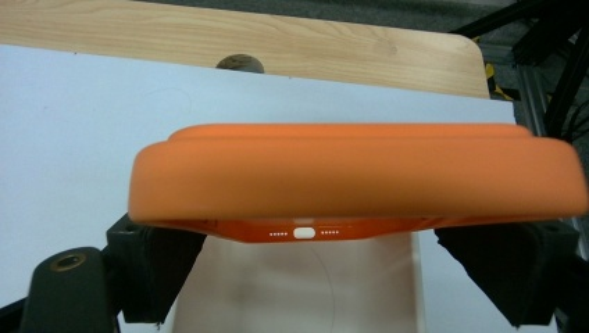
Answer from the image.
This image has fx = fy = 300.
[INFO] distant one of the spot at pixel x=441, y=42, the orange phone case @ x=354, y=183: spot at pixel x=441, y=42
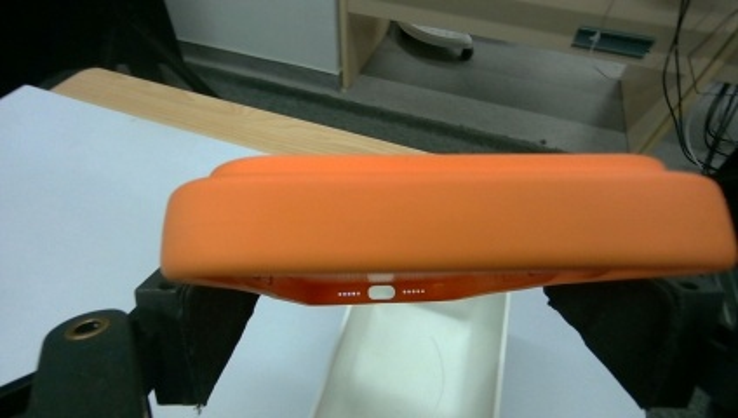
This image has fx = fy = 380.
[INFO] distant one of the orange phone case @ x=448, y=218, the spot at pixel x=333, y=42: spot at pixel x=333, y=42
